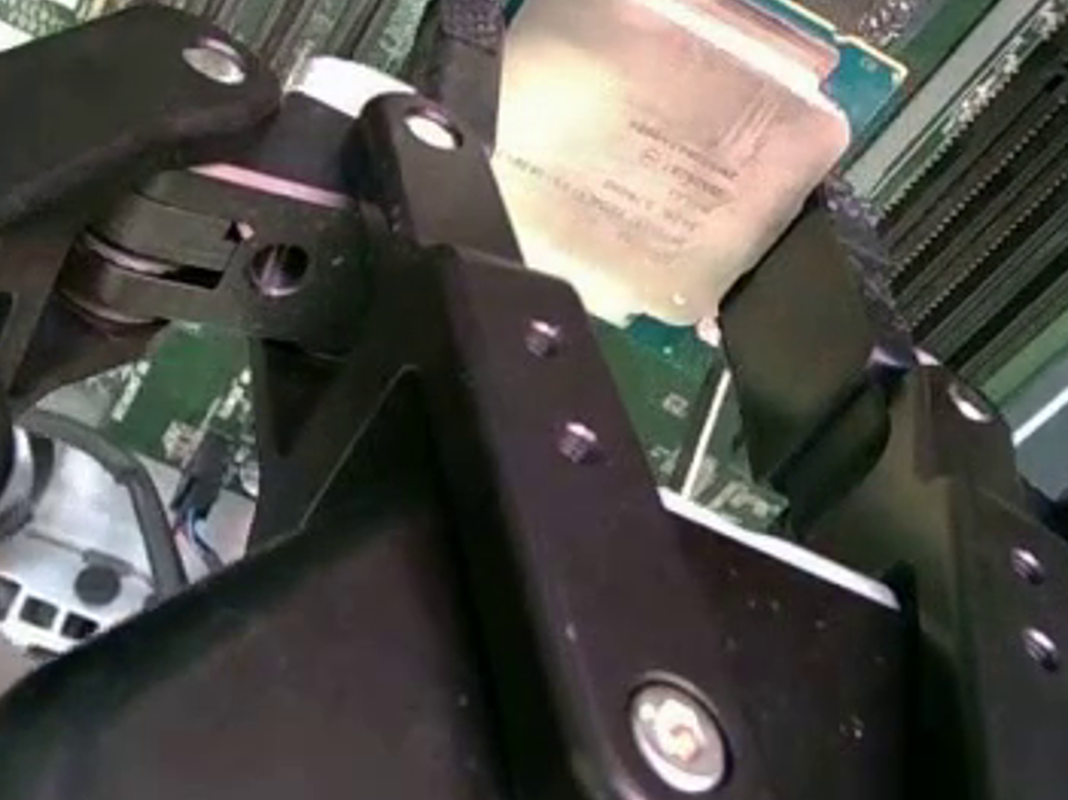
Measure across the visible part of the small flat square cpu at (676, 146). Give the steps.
Physical size ≈ 4.2 cm
Edges: (502, 47), (793, 213)
Apparent size = √((793 - 502)² + (213 - 47)²) = 335 px
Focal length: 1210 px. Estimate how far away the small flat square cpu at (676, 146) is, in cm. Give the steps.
Distance = focal length × physical size / apparent size = 1210 × 4.2 / 335 = 15.2 cm
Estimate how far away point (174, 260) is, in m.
0.10
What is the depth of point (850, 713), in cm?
7.9
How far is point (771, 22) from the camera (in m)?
0.14
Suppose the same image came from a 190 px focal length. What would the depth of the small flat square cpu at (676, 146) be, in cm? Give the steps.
Distance = focal length × physical size / apparent size = 190 × 4.2 / 335 = 2.4 cm
